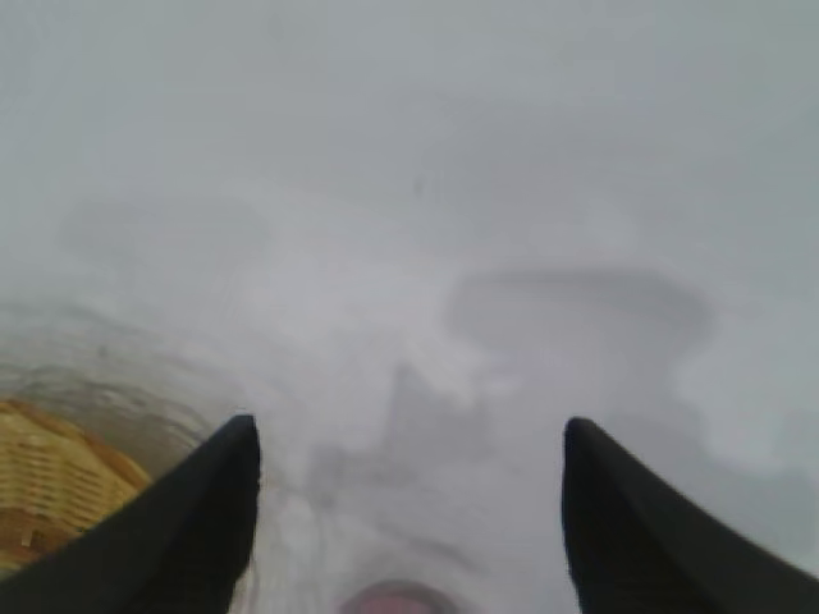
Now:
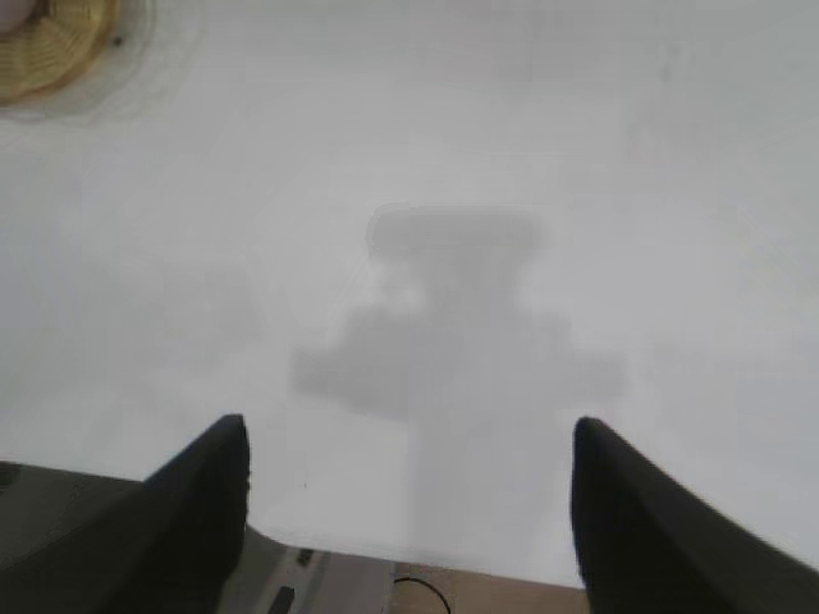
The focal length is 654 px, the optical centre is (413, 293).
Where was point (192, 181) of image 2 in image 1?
out of view
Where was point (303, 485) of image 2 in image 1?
out of view
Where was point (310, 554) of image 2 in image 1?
out of view
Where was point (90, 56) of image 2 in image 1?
out of view
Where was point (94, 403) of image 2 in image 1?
out of view
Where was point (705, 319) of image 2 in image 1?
out of view
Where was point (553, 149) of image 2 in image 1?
out of view
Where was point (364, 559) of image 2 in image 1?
out of view
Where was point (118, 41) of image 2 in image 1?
out of view
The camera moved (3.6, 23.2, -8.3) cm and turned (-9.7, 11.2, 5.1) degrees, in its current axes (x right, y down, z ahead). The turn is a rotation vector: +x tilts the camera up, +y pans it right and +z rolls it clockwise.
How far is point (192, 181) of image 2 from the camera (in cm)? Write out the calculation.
Same point in image 1: out of view, so can't triangulate
Estimated depth ~ 35.4 cm
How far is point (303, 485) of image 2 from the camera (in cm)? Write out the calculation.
Same point in image 1: out of view, so can't triangulate
Estimated depth ~ 35.4 cm
